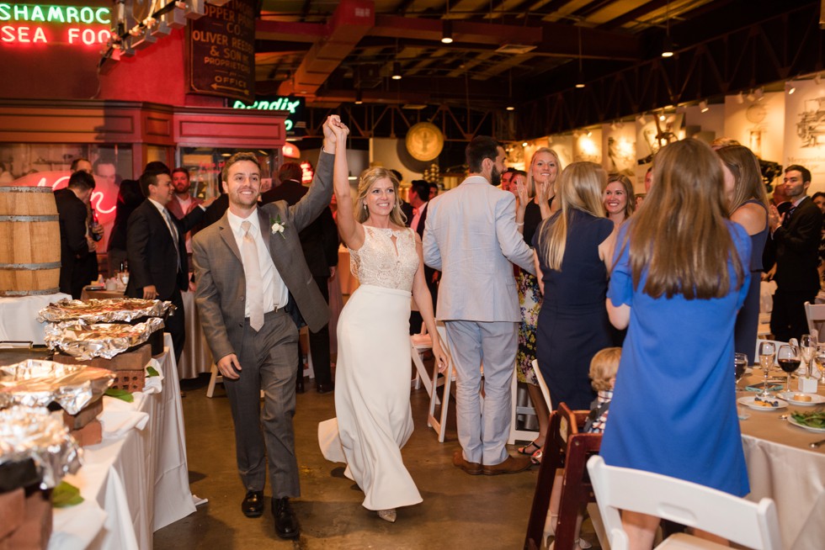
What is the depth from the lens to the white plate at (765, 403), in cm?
271.5
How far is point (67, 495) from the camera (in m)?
1.575
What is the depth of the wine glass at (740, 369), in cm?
287.5
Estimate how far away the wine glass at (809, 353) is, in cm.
295.3
